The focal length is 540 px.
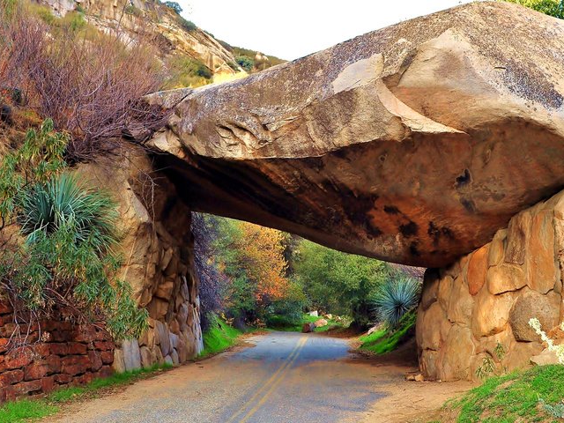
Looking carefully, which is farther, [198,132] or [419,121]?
[198,132]

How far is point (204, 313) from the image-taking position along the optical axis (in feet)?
71.6

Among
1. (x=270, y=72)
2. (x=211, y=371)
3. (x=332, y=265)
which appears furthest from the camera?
(x=332, y=265)

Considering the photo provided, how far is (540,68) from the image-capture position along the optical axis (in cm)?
953

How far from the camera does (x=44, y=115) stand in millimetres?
12179

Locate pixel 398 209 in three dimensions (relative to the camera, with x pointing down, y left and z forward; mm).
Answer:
(-48, -2560, 11774)

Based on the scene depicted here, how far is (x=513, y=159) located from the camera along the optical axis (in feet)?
32.4

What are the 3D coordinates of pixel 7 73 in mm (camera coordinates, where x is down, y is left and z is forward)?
(-3030, 6027, 12087)

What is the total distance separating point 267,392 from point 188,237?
7.51m

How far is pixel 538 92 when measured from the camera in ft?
30.5

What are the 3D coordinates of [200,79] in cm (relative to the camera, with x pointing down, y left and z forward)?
(-763, 471, 3150)

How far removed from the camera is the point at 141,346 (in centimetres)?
1294

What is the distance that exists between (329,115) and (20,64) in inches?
290

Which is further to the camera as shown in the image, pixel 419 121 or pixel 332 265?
pixel 332 265

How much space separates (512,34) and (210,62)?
41.1 m

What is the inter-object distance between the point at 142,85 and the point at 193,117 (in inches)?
94.3

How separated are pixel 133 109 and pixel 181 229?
4266 millimetres

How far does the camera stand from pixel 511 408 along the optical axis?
611cm

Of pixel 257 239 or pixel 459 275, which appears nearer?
pixel 459 275

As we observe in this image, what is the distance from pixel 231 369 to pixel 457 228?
659 cm

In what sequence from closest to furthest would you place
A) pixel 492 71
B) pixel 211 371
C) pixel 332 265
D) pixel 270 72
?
pixel 492 71 → pixel 270 72 → pixel 211 371 → pixel 332 265

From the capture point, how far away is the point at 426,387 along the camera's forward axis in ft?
36.1

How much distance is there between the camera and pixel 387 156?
1058 centimetres
